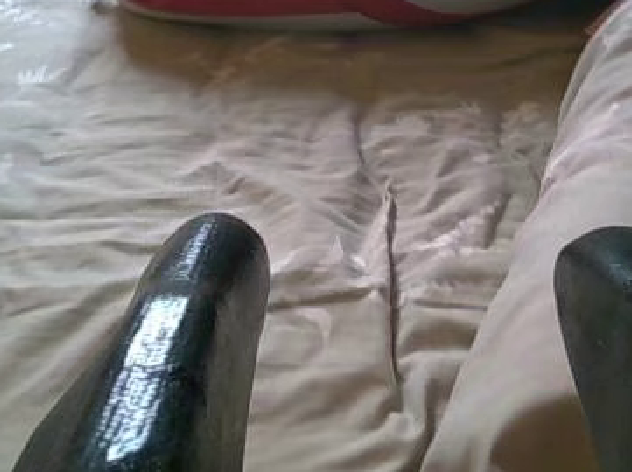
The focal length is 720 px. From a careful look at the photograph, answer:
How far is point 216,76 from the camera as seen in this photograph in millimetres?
756

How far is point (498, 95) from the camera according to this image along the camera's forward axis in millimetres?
713

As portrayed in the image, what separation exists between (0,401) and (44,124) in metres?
0.333

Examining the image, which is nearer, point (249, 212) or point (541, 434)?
point (541, 434)

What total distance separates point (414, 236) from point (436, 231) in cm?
2.0

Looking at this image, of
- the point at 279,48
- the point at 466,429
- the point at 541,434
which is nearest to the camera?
the point at 541,434

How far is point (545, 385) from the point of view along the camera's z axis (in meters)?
0.313

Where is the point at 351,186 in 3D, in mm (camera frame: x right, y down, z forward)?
(29, -43, 599)

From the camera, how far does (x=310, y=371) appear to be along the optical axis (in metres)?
0.444

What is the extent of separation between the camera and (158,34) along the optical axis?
2.719 feet

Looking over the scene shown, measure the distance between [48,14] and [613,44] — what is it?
66.4 centimetres

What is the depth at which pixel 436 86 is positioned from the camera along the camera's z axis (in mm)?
726

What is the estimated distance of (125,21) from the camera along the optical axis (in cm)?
85.6

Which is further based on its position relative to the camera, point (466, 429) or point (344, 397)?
point (344, 397)

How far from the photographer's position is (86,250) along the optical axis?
542 millimetres

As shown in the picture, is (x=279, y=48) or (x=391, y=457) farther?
(x=279, y=48)

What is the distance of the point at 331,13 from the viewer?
77.2cm

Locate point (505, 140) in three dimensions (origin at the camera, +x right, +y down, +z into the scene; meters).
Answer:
(0.178, -0.091, 0.655)

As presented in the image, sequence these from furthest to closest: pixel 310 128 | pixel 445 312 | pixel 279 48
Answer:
1. pixel 279 48
2. pixel 310 128
3. pixel 445 312

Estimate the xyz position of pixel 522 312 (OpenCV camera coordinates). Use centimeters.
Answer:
(11.3, 4.2, 38.0)

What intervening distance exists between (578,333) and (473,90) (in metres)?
0.657

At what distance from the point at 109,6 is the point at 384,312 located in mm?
617

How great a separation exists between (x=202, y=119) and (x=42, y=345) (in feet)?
0.971
